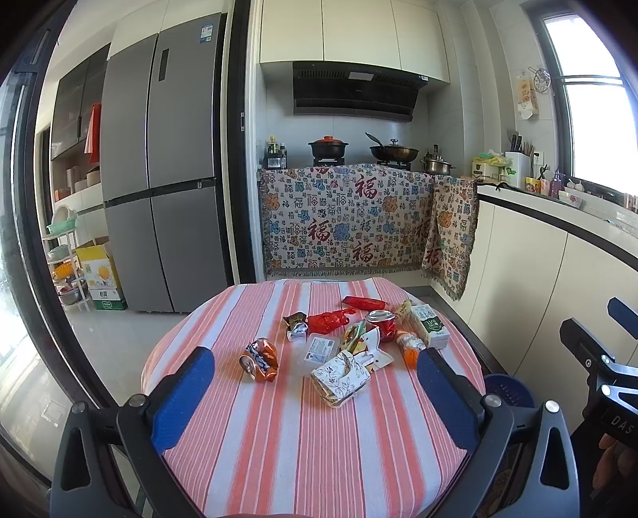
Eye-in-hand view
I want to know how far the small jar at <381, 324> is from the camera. 18.8in
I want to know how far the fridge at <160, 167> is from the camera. 40.4in
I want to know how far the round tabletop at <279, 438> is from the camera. 11.3in
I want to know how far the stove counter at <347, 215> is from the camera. 49.1in
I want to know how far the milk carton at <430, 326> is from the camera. 17.9in
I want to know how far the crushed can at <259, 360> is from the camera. 15.5in
